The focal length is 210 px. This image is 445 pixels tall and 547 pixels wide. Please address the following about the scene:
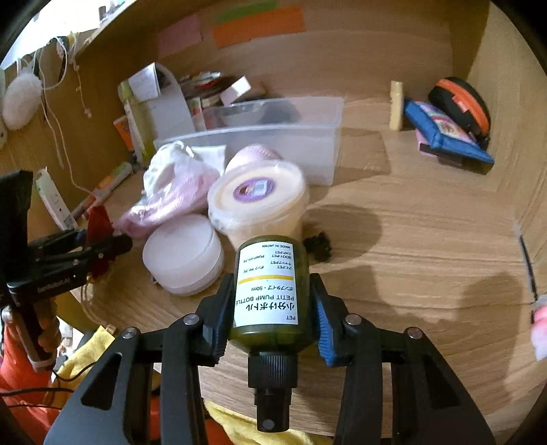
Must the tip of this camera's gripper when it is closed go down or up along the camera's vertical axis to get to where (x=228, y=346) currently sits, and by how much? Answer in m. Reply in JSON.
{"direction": "down", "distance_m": 0.043}

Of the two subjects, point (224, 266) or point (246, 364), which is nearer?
point (246, 364)

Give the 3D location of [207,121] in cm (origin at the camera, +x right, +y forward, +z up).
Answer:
(-12.0, 35.5, 20.3)

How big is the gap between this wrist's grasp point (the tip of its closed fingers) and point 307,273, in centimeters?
3.5

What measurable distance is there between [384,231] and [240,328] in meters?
0.15

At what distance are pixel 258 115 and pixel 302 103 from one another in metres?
0.08

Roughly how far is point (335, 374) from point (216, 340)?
8.0 cm

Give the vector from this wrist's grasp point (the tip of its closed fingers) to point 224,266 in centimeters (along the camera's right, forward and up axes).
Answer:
(-4.0, 4.6, 0.4)

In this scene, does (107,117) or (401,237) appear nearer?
(401,237)

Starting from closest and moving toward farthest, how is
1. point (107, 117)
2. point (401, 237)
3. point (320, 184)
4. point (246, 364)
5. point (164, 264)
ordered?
point (246, 364), point (164, 264), point (401, 237), point (320, 184), point (107, 117)

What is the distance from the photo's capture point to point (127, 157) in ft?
1.46

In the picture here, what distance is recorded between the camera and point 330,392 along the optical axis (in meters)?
0.09

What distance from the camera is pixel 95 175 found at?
363 mm

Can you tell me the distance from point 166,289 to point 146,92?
0.39 metres

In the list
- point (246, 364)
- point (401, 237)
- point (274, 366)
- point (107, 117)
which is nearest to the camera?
point (274, 366)

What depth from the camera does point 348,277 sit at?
5.76 inches

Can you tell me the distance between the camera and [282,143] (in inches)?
8.26

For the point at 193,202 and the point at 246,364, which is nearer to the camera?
the point at 246,364

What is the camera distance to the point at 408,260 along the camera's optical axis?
0.472 feet

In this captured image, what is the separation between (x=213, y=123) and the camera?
371 millimetres

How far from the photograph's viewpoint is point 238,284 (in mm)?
95

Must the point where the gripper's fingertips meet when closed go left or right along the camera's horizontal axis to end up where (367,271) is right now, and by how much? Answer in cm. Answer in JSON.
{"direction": "right", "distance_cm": 7.3}

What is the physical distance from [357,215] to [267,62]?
391mm

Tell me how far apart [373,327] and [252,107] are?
1.232 ft

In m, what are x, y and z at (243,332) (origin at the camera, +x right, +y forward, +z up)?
(-0.011, 0.077, -0.042)

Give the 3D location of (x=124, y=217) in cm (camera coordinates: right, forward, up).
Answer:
(-13.1, 15.8, 0.9)

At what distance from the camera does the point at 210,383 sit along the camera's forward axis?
10.4cm
